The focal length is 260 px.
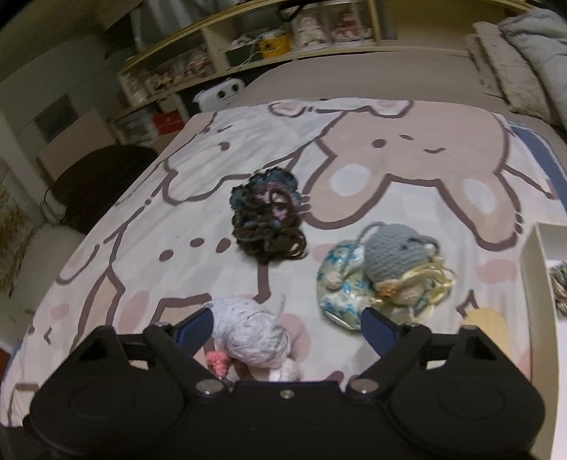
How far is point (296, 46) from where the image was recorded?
0.881m

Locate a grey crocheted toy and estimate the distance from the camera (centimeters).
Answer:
[396, 251], 16.8 centimeters

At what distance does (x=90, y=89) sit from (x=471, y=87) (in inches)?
100.61

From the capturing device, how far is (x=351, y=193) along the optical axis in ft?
0.997

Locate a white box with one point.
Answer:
(538, 283)

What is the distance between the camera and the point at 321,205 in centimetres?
30.2

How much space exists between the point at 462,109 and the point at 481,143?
0.374 ft

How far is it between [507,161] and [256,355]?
39.7cm

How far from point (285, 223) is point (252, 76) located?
104.2cm

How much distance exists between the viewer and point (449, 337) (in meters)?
0.076

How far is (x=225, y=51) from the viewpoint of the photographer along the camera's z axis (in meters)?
0.961

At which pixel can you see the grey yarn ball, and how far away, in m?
(247,333), 0.165 m

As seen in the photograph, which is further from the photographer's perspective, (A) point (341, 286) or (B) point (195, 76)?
(B) point (195, 76)

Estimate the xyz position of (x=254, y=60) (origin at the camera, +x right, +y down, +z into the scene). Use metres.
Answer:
(-0.156, -0.829, 0.961)

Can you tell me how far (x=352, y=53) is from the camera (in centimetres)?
79.4

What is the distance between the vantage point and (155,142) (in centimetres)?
136.3

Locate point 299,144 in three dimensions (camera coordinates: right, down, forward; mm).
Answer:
(16, -162, 403)

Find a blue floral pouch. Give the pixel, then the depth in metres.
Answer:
(340, 287), 0.200 metres

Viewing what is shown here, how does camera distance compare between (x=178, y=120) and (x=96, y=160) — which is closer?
(x=96, y=160)

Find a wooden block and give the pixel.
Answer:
[486,318]

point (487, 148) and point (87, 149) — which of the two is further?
point (87, 149)

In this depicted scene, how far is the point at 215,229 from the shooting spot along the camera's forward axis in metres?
0.318
